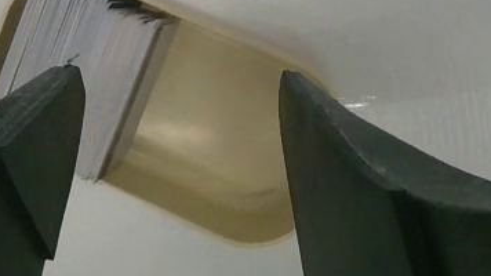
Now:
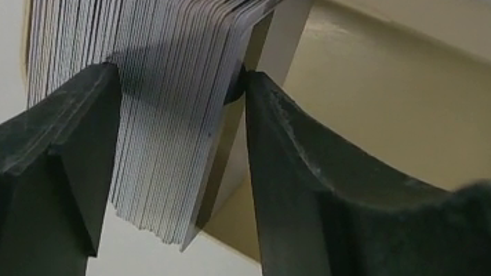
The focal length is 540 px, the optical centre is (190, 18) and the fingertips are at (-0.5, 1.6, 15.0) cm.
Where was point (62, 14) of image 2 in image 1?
[37, 31]
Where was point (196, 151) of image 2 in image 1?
[112, 120]
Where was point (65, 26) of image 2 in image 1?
[35, 40]
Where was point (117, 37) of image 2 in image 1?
[73, 44]
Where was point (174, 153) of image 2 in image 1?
[98, 121]
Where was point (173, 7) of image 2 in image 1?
[112, 20]
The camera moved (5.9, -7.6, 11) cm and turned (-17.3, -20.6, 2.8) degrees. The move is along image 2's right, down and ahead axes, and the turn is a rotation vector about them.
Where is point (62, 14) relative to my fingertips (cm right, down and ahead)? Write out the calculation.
Match in image 1: (37, 31)
Lens distortion: small
Corrected for the turn = (37, 31) rotated by (17.3, 20.6, -2.8) degrees = (231, -132)
Parallax in x = 231 - 62 = 169 px
Pixels from centre = 231 - 190 = 41 px
Depth = (focal length * move right - pixels from centre * move ahead) / parallax = (540 * 5.9 - 41 * 11) / 169 = (3186 - 451) / 169 = 2735 / 169 = 16.2 cm
Right of the camera = (x - centre x) * depth / focal length = (62 - 190) * 16.2 / 540 = -3.8 cm
Down from the camera = (y - centre y) * depth / focal length = (14 - 18) * 16.2 / 540 = -0.1 cm
Offset = (right, down, depth) - fingertips = (-3.8, -0.1, 16.2) - (-0.5, 1.6, 15.0) = (-3.3, -1.7, 1.2) cm
If I closed now, would that point be between the fingertips? no
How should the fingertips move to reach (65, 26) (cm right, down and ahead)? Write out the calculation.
Match in image 1: (35, 40)
Lens distortion: small
Corrected for the turn = (35, 40) rotated by (17.3, 20.6, -2.8) degrees = (230, -123)
Parallax in x = 230 - 65 = 165 px
Pixels from centre = 230 - 190 = 40 px
Depth = (focal length * move right - pixels from centre * move ahead) / parallax = (540 * 5.9 - 40 * 11) / 165 = (3186 - 440) / 165 = 2746 / 165 = 16.6 cm
Right of the camera = (x - centre x) * depth / focal length = (65 - 190) * 16.6 / 540 = -3.8 cm
Down from the camera = (y - centre y) * depth / focal length = (26 - 18) * 16.6 / 540 = 0.2 cm
Offset = (right, down, depth) - fingertips = (-3.8, 0.2, 16.6) - (-0.5, 1.6, 15.0) = (-3.3, -1.4, 1.6) cm
If I closed now, would that point be between the fingertips? no
